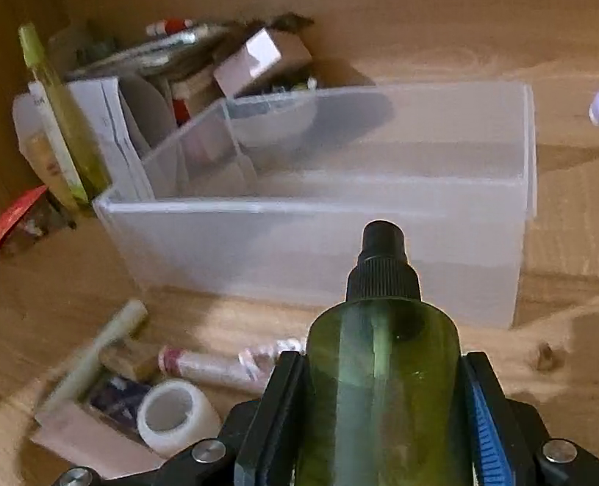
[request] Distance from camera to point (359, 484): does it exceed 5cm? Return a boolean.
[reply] true
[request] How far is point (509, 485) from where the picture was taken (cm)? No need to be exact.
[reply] Approximately 6cm.
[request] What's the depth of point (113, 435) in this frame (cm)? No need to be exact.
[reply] The depth is 19cm.
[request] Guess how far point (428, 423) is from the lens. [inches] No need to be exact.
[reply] 3in, roughly.
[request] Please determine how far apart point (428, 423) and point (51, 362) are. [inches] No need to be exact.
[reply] 12in
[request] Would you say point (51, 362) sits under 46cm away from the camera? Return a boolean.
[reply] true
